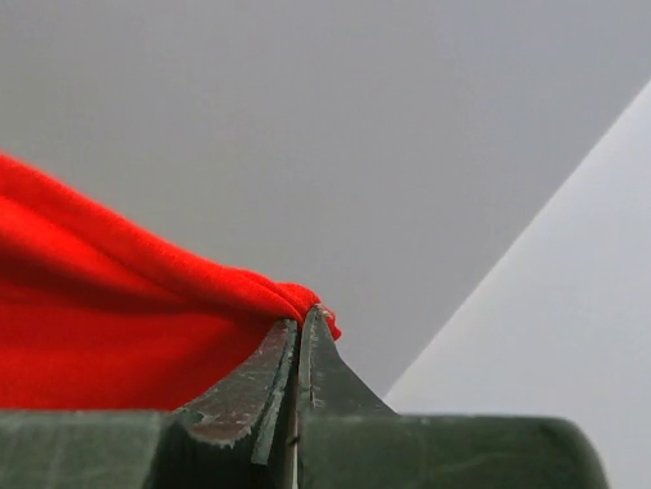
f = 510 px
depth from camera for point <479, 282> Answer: 29 inches.
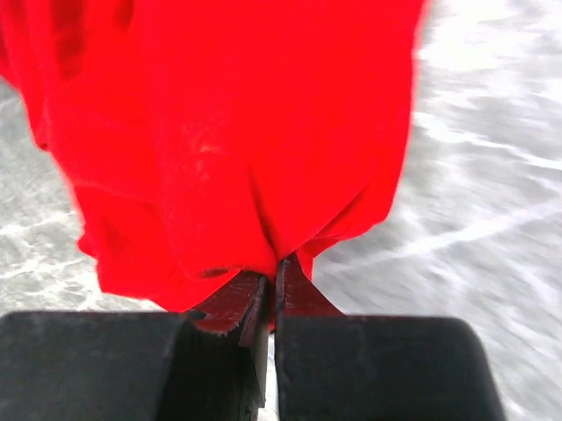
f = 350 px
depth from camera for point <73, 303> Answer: 9 inches.
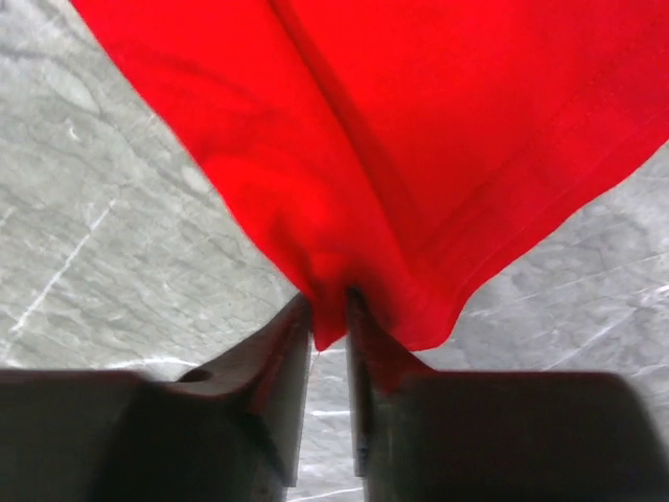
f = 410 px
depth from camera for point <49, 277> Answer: 6 inches.
